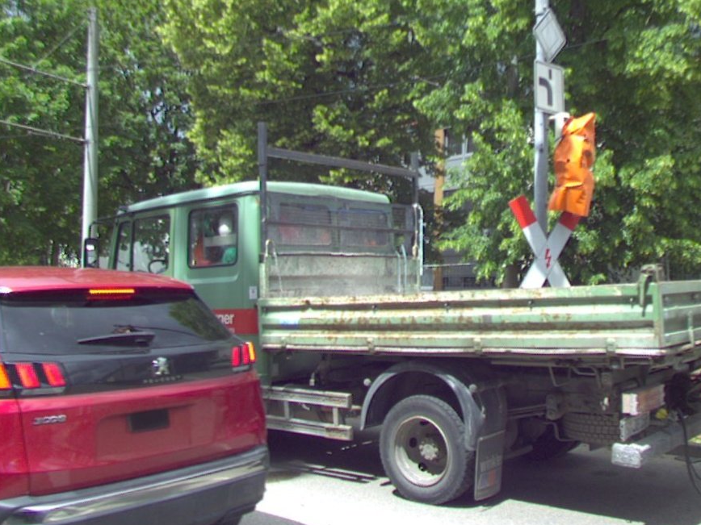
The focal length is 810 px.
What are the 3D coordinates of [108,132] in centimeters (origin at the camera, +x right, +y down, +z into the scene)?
(-1021, -534, 3412)

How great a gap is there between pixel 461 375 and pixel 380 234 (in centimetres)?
271

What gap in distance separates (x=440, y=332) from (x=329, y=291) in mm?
1941

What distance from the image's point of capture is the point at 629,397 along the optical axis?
473cm

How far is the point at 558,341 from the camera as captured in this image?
4688 millimetres

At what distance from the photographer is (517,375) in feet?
18.6

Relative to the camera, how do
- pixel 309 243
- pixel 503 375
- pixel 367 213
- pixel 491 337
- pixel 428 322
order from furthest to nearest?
1. pixel 367 213
2. pixel 309 243
3. pixel 503 375
4. pixel 428 322
5. pixel 491 337

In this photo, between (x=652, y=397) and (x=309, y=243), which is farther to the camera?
(x=309, y=243)

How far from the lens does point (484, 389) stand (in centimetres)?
527

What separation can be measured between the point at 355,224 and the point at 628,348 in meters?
3.43

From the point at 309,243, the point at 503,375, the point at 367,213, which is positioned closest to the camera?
the point at 503,375

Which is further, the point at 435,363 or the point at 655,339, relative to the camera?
the point at 435,363

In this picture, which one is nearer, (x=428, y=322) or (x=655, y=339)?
(x=655, y=339)

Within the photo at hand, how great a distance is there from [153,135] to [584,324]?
101 ft

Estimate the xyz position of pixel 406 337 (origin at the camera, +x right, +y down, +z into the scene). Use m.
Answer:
(0.37, 0.48, 5.23)

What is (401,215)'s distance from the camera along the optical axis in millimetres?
7836

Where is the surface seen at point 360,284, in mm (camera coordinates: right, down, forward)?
(100, 196, 7386)

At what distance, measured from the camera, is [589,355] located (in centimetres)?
463

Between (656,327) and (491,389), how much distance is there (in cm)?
127

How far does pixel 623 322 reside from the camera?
4.46 metres

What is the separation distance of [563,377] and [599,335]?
1.97ft

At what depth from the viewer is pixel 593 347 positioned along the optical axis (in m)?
4.59

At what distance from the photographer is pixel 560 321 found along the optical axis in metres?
4.72
